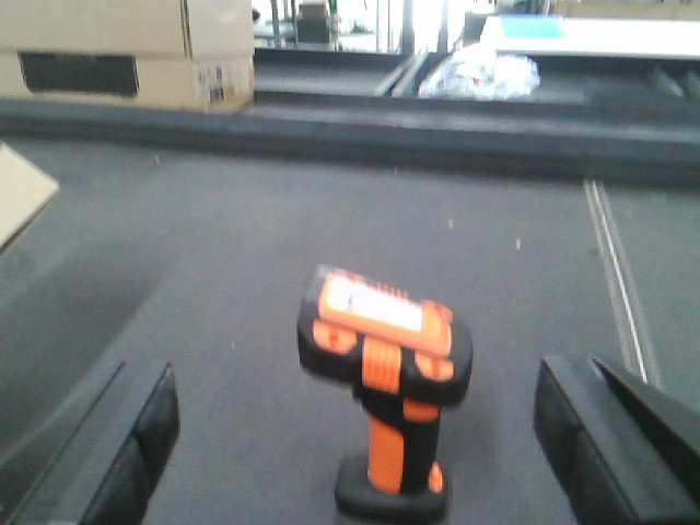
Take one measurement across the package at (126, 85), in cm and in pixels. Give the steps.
True size ~ 8.9 cm
Endpoints: (126, 104), (127, 57)
Size in the image = sqrt((127 - 126)**2 + (104 - 57)**2) = 47 px
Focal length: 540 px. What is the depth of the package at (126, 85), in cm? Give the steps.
Depth = focal length * true size / size in the image = 540 * 8.9 / 47 = 102.3 cm
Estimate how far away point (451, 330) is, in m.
0.318
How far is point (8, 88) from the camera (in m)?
1.101
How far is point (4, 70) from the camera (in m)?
1.082
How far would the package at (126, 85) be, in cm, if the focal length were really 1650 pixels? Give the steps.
Depth = focal length * true size / size in the image = 1650 * 8.9 / 47 = 312.4 cm
